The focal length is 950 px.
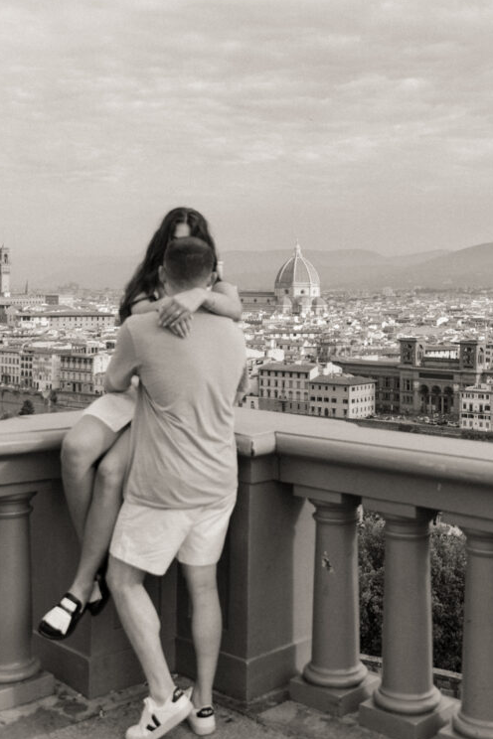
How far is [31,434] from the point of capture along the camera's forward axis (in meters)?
2.14

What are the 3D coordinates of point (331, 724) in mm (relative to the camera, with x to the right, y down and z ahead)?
(187, 780, 2121)

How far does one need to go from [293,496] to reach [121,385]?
1.65ft

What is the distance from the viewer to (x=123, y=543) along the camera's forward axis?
1999mm

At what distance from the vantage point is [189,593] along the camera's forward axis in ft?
7.08

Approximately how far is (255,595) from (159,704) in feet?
1.13

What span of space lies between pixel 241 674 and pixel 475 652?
59cm

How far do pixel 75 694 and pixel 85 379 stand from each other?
74683 millimetres

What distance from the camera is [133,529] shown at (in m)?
2.00

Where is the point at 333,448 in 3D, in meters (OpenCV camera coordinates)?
(0.19, 0.17, 2.07)

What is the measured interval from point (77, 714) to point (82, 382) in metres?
75.0

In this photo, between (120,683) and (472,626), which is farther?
(120,683)

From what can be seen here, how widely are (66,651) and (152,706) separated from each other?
0.39 m

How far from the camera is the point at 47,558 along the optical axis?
2285 mm

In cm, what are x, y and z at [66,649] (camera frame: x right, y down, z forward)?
(-43, 67, 230)

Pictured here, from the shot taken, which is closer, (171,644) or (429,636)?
(429,636)

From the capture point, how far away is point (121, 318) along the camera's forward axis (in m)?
2.13

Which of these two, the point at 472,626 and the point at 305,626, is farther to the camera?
the point at 305,626

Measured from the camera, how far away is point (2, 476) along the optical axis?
6.94 feet

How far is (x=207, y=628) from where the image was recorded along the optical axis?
205cm

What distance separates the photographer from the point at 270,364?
73936 mm
